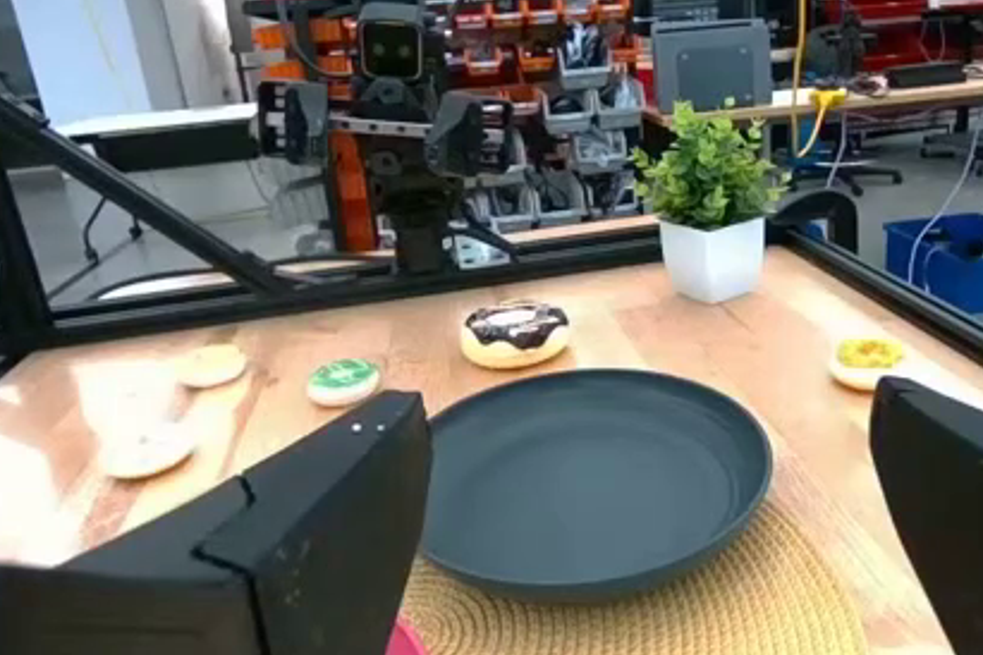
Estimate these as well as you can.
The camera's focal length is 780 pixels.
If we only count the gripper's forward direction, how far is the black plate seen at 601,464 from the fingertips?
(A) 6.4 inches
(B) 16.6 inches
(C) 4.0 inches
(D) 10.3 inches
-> (D)
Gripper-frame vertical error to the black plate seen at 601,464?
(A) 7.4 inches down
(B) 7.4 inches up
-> (A)
